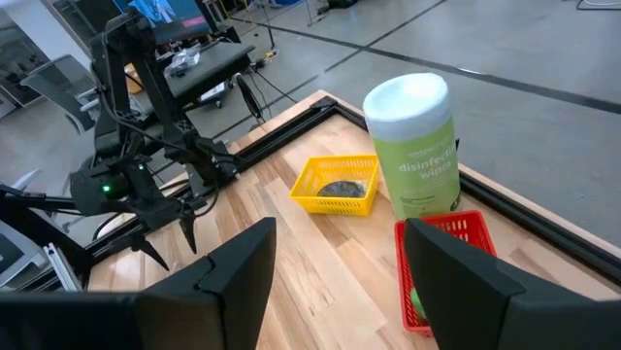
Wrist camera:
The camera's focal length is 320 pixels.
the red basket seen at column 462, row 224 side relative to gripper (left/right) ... right
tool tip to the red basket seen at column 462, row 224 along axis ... 28.7cm
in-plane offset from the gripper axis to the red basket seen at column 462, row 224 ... right 19.8cm, down 15.6cm
